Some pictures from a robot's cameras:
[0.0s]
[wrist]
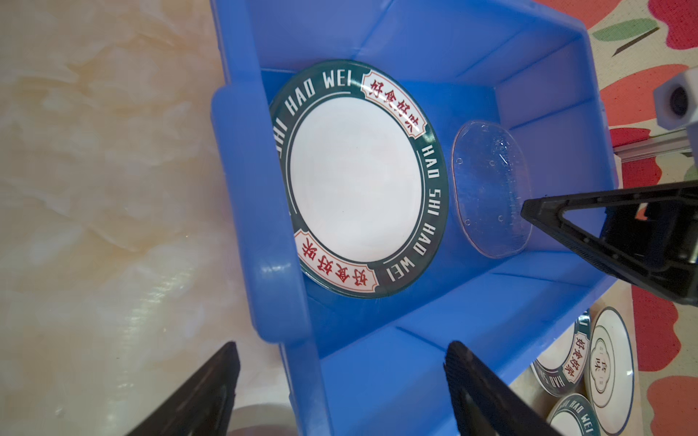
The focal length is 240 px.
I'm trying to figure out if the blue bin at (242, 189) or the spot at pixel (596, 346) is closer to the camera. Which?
the blue bin at (242, 189)
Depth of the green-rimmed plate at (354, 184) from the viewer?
8.1 inches
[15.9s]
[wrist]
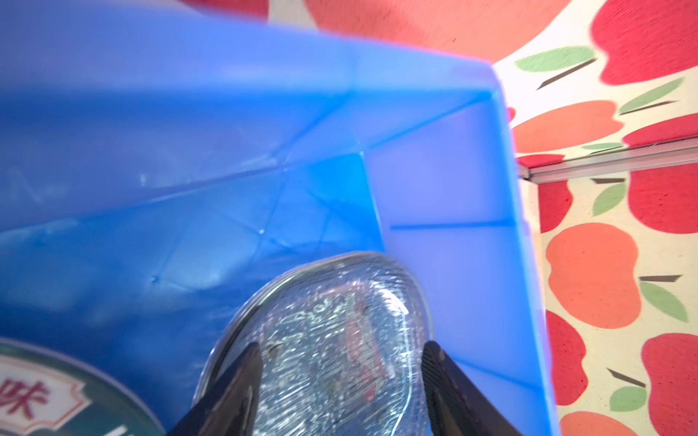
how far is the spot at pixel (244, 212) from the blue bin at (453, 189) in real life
4.7 inches
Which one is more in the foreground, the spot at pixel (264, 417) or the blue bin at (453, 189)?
the spot at pixel (264, 417)
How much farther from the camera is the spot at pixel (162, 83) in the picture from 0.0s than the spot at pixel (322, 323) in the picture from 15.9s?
1.1 inches
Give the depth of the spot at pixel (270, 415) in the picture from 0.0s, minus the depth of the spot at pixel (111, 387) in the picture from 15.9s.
3.6 inches
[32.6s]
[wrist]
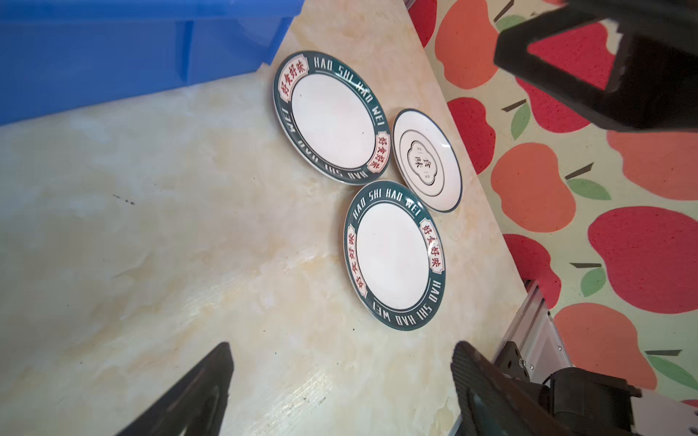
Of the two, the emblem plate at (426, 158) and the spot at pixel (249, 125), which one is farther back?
the emblem plate at (426, 158)
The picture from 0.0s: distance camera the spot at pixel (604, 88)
16.6 inches
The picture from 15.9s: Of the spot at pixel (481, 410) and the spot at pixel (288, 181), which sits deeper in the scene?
the spot at pixel (288, 181)
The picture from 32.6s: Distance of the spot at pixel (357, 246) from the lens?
11.6 inches
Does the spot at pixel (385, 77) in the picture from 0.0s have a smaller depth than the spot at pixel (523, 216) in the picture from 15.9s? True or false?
false
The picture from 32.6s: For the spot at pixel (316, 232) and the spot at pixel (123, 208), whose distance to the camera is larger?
the spot at pixel (316, 232)
